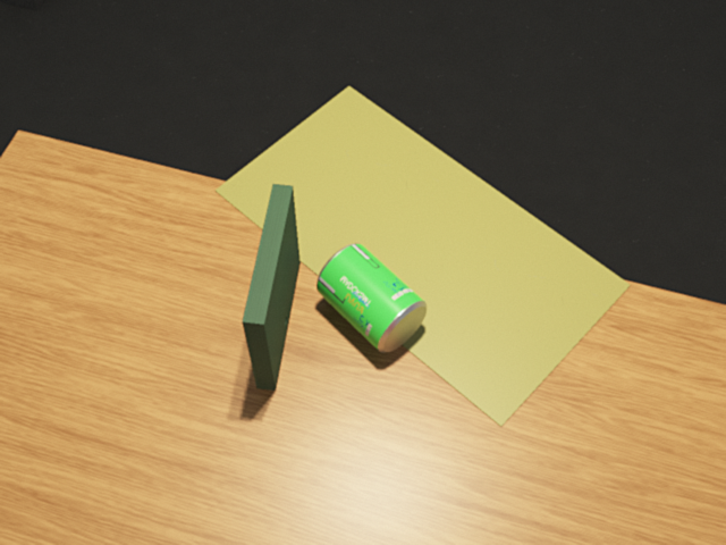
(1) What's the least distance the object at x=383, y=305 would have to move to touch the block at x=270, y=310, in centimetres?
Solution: 3
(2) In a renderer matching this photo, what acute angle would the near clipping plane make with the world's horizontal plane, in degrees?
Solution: 32
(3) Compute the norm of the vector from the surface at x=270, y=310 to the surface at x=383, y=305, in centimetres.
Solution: 14
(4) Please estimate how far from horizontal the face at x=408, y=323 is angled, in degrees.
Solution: 90
